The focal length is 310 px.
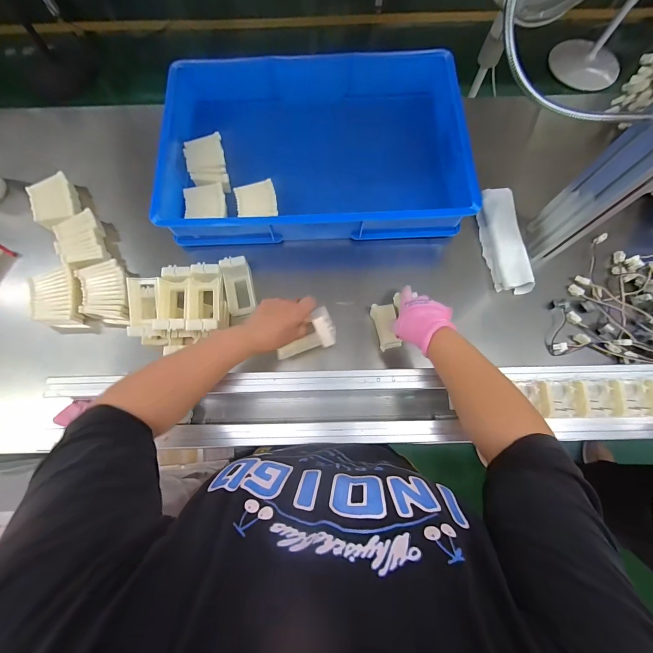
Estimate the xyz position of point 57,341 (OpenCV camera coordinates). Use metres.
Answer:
(-0.542, 0.030, 0.620)

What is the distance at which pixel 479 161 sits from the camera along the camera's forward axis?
1119mm

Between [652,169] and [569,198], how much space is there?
13.3 centimetres

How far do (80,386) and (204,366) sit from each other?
0.866 feet

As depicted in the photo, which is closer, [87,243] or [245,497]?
[245,497]

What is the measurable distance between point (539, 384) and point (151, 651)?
489 mm

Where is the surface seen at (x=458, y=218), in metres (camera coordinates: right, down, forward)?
(0.268, -0.219, 0.638)

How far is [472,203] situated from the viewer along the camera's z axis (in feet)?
1.891

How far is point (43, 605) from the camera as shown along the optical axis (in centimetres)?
15.9

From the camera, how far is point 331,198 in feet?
2.296

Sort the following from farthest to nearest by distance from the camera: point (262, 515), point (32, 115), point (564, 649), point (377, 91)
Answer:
point (32, 115) > point (377, 91) > point (262, 515) > point (564, 649)

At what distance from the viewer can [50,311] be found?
1.920 ft

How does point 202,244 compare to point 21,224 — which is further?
point 21,224

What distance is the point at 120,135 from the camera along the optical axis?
1.341 m

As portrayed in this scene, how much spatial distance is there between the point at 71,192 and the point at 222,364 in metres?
0.620

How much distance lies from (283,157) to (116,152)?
43.05 inches

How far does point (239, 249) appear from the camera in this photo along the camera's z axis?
26.15 inches

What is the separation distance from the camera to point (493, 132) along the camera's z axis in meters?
1.055

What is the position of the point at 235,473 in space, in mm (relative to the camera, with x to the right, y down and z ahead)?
(-86, 138, 290)

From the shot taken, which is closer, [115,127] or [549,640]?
[549,640]

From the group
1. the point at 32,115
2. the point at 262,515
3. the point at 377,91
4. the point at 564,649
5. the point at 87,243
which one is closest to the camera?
the point at 564,649

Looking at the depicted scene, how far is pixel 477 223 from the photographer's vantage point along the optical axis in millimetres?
679

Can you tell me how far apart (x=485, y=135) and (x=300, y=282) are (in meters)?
0.884
